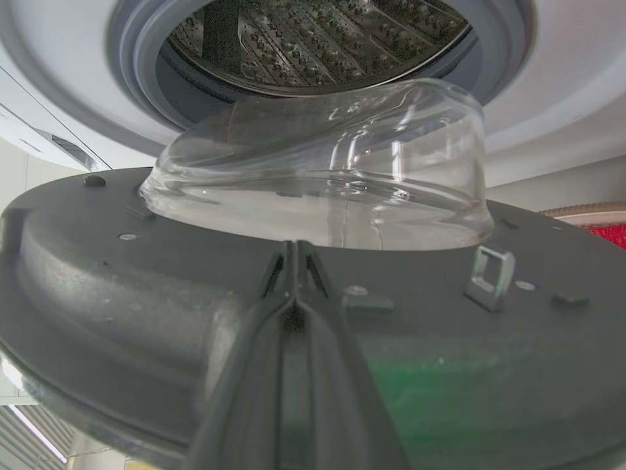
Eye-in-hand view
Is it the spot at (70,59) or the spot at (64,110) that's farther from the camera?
the spot at (64,110)
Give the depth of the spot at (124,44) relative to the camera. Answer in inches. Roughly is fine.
~8 in
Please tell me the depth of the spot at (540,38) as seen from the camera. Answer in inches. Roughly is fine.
~9 in
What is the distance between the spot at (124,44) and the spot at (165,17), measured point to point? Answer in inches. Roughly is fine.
~2 in
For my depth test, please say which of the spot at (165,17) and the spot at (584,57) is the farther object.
the spot at (584,57)
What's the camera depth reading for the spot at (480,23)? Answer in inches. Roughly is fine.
~8 in
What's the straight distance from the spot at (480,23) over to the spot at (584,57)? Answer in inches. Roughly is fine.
~4 in
